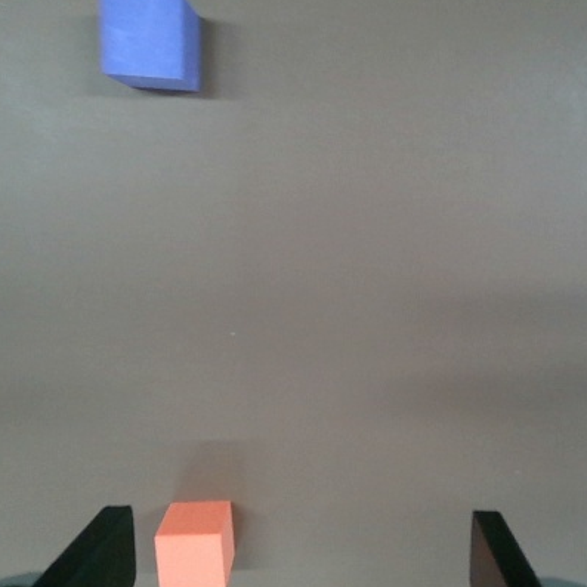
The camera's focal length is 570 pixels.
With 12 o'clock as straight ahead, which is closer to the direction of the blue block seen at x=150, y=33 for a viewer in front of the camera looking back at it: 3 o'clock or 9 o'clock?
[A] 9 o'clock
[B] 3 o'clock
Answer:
[B]
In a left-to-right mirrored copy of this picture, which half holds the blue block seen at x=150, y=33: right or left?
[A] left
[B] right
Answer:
[B]
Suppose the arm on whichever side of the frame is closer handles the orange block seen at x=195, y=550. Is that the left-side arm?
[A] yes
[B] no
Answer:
[A]
